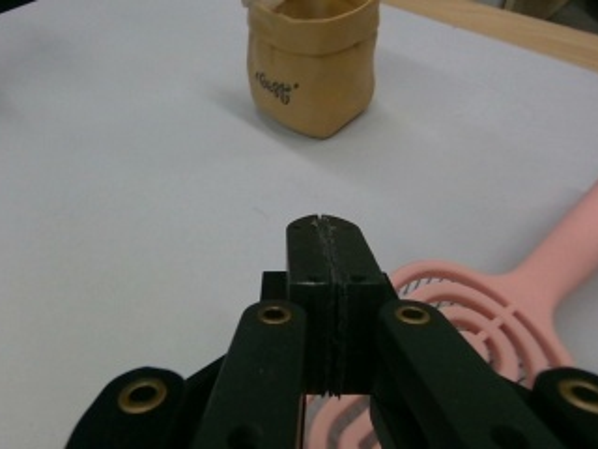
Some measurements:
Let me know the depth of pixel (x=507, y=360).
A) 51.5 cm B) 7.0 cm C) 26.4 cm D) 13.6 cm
D
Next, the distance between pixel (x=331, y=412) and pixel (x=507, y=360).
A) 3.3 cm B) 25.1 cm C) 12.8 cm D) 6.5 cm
D
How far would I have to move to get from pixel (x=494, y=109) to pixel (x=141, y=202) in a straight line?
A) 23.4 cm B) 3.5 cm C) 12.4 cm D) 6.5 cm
A
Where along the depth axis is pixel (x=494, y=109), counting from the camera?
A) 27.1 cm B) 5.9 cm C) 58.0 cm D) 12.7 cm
A
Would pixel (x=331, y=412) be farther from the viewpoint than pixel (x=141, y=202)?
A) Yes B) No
B
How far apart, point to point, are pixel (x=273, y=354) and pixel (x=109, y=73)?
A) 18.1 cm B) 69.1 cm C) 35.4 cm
C
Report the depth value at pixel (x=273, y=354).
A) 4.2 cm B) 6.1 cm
B
